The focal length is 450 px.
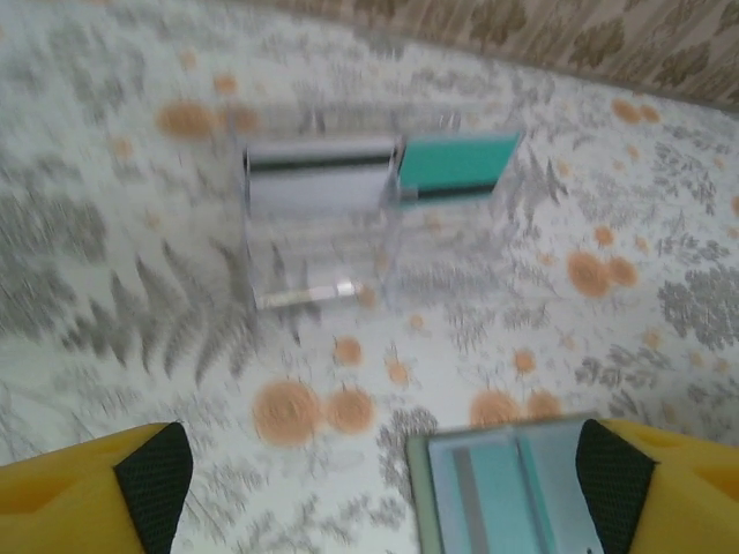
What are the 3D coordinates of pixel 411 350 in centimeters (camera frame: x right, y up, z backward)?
(2.7, -5.2, -32.2)

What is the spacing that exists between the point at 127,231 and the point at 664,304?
457 mm

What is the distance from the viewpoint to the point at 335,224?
0.350 meters

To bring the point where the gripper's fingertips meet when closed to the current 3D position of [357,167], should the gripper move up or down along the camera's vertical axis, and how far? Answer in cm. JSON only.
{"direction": "up", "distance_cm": 10.0}

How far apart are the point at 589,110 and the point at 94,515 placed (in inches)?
23.22

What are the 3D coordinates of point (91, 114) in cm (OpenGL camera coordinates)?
(-20.9, 12.1, -33.1)

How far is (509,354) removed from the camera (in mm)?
344

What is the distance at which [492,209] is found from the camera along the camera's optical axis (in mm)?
406

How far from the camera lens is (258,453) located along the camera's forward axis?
0.868ft

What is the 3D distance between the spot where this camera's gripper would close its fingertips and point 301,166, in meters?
0.193

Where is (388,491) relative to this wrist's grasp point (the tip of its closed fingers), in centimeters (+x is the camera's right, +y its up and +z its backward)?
(0.7, -9.7, -18.2)

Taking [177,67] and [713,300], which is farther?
[713,300]

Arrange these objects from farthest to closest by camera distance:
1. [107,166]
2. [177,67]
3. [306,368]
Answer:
[177,67] → [107,166] → [306,368]

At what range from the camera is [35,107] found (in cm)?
32.0

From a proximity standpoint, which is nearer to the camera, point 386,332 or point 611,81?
point 386,332

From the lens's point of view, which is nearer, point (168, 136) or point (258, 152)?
point (258, 152)

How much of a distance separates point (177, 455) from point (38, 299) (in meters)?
0.241

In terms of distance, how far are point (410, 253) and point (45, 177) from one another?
10.31 inches

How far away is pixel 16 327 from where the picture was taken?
0.842 feet

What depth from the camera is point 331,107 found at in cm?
40.4

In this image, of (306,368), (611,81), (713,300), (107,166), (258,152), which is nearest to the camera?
(258,152)

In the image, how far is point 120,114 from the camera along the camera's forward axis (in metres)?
0.338

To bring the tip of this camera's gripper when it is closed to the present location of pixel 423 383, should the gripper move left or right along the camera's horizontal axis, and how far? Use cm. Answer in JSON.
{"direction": "right", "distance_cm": 3.3}

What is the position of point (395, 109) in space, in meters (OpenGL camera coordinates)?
(0.021, 0.161, -0.427)

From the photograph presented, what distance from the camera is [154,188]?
31.9 cm

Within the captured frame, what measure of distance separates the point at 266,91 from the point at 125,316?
0.226 metres

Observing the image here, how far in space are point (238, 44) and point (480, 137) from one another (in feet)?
0.833
